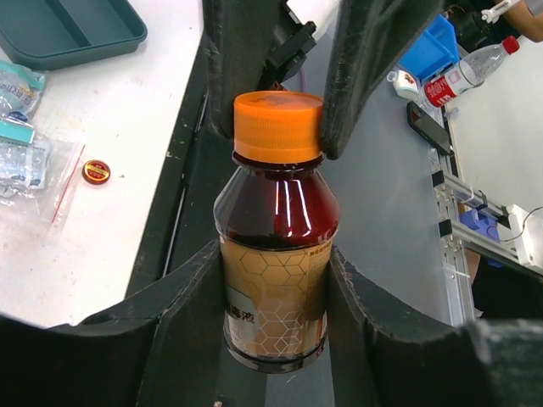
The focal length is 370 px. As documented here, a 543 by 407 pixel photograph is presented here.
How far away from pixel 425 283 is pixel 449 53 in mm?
604

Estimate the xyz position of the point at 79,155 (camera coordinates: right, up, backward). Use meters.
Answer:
(-0.191, 0.048, -0.374)

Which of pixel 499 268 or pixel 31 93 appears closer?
pixel 31 93

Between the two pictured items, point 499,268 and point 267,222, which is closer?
point 267,222

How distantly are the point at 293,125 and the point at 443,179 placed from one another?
76.8cm

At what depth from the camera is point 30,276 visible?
0.326 m

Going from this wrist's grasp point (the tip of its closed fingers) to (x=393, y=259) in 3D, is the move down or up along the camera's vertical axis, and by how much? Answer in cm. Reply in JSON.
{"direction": "down", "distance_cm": 7.6}

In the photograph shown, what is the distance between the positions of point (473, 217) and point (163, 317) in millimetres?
902

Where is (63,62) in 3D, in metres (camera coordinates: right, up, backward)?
(-0.222, 0.151, -0.401)

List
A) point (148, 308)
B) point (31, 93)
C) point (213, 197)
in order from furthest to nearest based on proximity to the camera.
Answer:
1. point (213, 197)
2. point (31, 93)
3. point (148, 308)

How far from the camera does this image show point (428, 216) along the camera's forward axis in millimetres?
720

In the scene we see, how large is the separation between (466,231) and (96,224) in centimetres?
69.1

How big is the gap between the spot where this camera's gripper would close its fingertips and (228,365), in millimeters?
288

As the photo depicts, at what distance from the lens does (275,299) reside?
4.74 inches

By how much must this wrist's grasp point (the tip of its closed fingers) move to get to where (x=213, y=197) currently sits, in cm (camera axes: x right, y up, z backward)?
(-7.3, 2.5, -31.0)

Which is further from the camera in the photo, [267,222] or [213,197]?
[213,197]

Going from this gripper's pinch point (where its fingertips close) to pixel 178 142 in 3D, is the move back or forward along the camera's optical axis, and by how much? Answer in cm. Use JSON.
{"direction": "forward", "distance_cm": 31.5}

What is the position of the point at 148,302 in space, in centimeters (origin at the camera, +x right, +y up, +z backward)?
(-2.8, -2.3, -8.6)

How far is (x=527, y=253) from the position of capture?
837 millimetres

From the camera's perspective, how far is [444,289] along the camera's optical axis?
0.663 meters

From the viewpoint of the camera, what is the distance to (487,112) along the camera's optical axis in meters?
2.499

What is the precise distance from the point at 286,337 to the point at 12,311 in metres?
0.290

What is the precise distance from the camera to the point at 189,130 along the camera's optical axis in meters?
0.480

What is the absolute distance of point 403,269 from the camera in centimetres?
61.6

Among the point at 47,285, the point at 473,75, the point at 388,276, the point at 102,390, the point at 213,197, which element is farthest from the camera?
the point at 473,75

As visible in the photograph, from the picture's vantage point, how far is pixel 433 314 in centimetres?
61.9

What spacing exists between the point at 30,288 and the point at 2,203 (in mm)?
81
